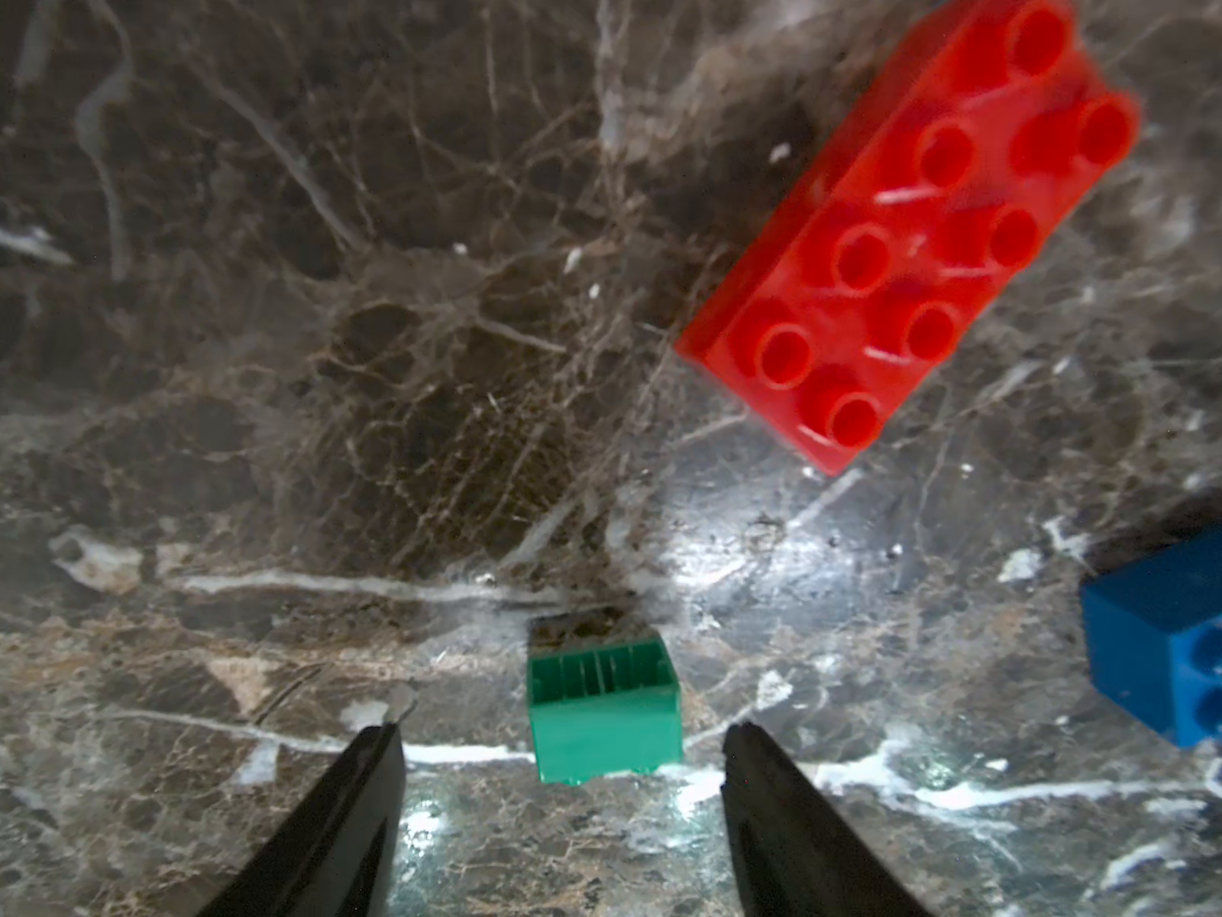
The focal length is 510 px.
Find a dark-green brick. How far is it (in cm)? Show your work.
Location: (599, 705)
Opposite edges: (529, 723), (680, 702)
Size in the image = sqrt((680 - 529)^2 + (723 - 702)^2) = 152 px
Actual size ≈ 3.1 cm
Depth = focal length * actual size / size in the image = 510 * 3.1 / 152 = 10.4 cm
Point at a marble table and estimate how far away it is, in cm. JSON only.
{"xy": [229, 358], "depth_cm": 9.5}
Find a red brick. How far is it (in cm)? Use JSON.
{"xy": [896, 238], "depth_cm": 7.8}
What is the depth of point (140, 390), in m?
0.095
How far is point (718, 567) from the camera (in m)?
0.115
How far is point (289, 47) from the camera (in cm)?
8.2
